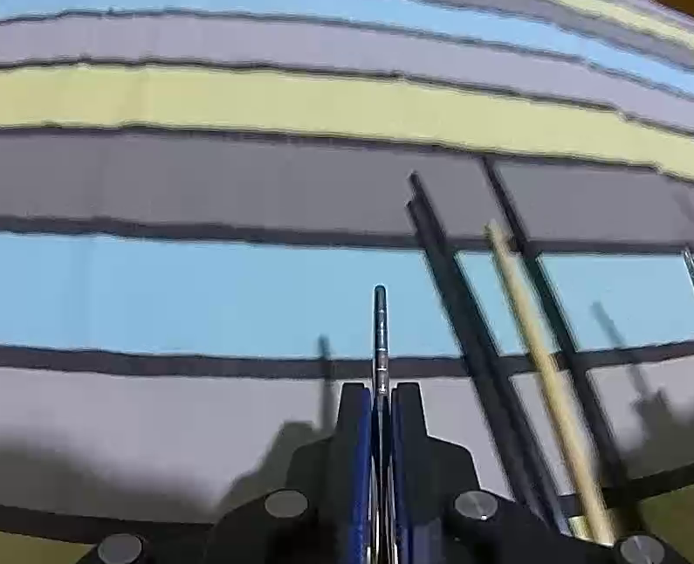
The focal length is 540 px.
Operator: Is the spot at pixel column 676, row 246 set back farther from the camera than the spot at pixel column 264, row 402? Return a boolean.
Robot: True
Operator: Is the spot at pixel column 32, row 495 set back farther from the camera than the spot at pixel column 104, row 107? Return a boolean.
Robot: False
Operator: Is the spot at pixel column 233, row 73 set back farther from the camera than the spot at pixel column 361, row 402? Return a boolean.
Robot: True
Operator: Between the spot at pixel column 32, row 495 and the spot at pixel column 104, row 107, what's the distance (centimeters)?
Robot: About 16.3 cm
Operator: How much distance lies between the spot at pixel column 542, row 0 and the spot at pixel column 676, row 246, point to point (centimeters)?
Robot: About 25.2 cm
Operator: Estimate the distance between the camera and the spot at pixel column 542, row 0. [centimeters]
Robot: About 36.5 cm
